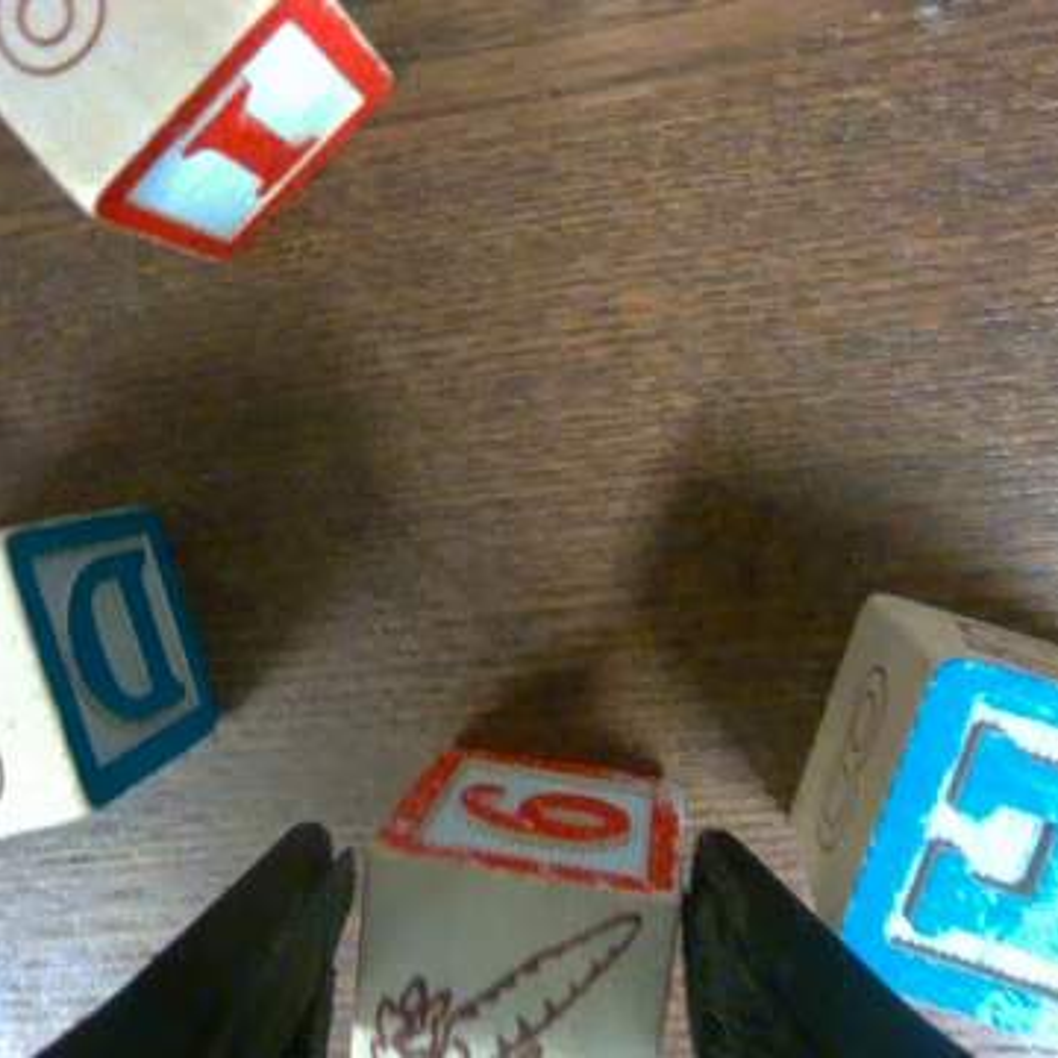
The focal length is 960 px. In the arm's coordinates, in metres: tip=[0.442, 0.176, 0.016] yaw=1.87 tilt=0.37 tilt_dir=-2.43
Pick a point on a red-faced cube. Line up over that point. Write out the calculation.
Red-faced cube: at (524, 853)
Going straight down, the gripper lands at: (503, 875)
Offset right in the image ~ 0.002 m
Offset up in the image ~ 0.004 m
Image right, in the arm's axes = (cos(yaw), sin(yaw)) = (cos(1.87), sin(1.87)) = (-0.295, 0.956)
Image up, in the arm's axes = (-sin(yaw), cos(yaw)) = (-0.956, -0.295)
Move = offset right * image right + offset up * image up = 0.002 * (-0.295, 0.956) + 0.004 * (-0.956, -0.295) = (-0.004, 0.001) m
Goal = tip + move = (0.442, 0.176) + (-0.004, 0.001) = (0.438, 0.177) m
Length of the move = sqrt((-0.004)**2 + 0.001**2) = 0.004 m
Already lined up (within 0.02 m)? 0.004 < 0.02, so yes
